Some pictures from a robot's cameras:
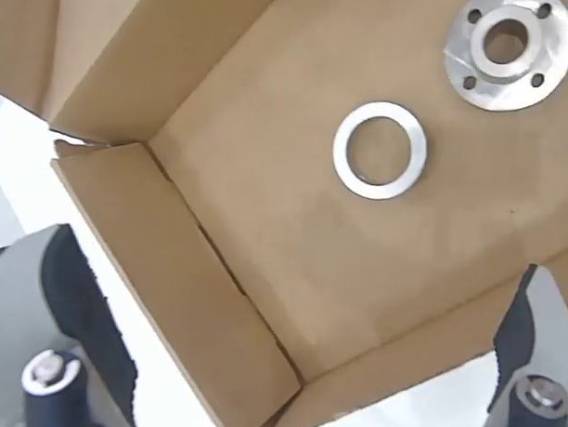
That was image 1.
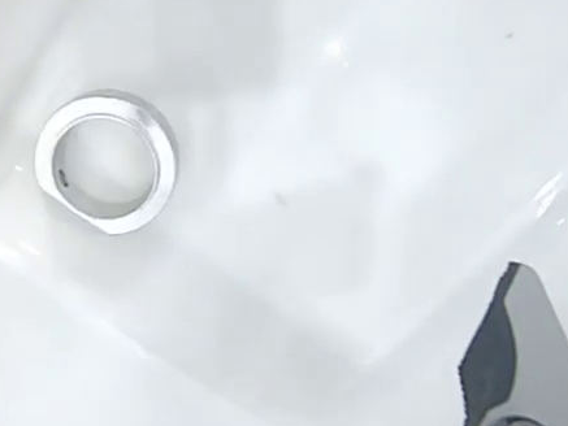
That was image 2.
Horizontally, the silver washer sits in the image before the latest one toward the right.
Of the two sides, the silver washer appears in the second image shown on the left.
